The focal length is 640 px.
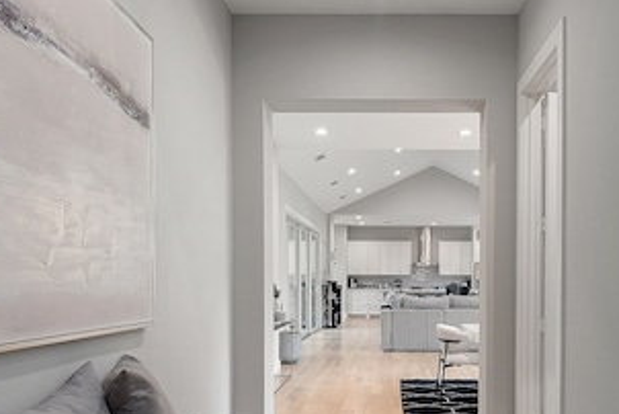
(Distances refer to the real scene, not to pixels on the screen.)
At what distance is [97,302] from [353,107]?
230 cm

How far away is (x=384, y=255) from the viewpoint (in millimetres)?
17276

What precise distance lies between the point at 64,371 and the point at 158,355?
73 cm

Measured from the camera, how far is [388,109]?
3.98 metres

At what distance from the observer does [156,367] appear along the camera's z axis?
257 centimetres

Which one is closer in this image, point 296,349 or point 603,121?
point 603,121

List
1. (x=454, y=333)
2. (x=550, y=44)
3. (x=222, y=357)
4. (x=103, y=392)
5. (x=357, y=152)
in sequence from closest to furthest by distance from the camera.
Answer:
(x=103, y=392)
(x=550, y=44)
(x=222, y=357)
(x=454, y=333)
(x=357, y=152)

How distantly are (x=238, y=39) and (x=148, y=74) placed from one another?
146 cm

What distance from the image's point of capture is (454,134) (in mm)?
8023

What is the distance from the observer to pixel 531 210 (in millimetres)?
3419

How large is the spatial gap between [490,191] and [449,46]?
2.85 feet

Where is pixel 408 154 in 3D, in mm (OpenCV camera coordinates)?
(1864, -934, 11767)

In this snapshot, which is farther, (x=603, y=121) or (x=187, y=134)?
(x=187, y=134)

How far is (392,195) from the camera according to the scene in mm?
15759

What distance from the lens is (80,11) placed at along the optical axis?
6.71 ft

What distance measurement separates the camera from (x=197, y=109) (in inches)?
127

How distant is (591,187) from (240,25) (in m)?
2.40

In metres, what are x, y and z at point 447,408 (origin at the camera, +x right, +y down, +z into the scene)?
(1.15, 1.68, 5.04)

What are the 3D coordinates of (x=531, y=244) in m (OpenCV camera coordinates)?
(1.25, 0.21, 3.43)

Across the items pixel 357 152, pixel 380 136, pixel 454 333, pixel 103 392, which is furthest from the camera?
pixel 357 152

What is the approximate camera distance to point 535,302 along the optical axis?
11.1ft

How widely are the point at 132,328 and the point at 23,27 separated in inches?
39.7
